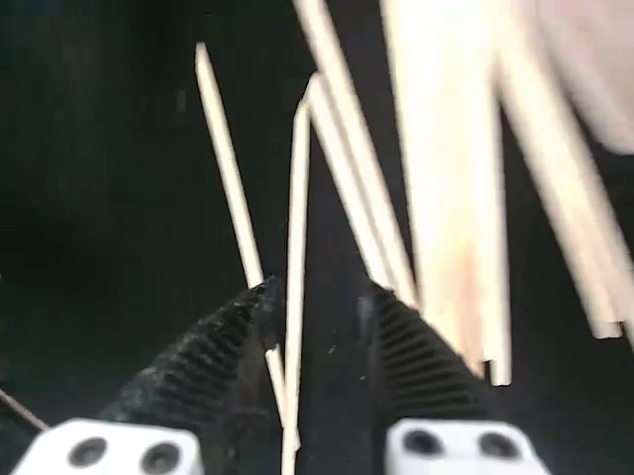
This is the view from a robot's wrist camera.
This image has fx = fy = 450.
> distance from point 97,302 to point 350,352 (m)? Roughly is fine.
0.12 metres
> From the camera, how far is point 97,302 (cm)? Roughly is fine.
21 centimetres
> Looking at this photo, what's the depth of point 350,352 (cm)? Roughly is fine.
21 centimetres
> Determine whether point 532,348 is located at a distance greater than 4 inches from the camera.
Yes
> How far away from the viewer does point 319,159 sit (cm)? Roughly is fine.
19 centimetres
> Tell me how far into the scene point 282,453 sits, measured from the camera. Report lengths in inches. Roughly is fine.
9 inches
